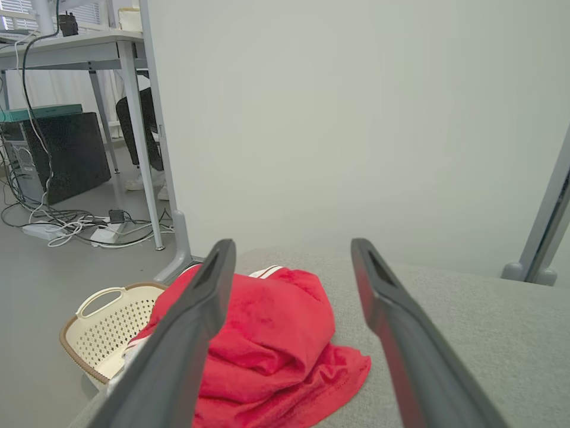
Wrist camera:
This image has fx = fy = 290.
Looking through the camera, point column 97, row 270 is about 1179 mm away.
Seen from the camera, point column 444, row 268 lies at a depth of 735 mm.
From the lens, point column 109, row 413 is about 50 mm away.
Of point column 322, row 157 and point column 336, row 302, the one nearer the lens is point column 336, row 302.
